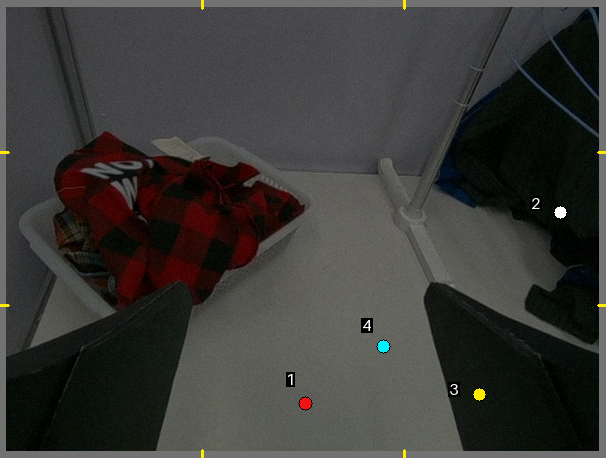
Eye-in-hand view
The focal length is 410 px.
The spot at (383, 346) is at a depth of 23.0 inches.
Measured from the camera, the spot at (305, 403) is 20.1 inches away.
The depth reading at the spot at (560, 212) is 29.8 inches.
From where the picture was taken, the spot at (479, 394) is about 4.0 inches away.
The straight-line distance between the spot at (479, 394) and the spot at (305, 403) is 17.6 inches.
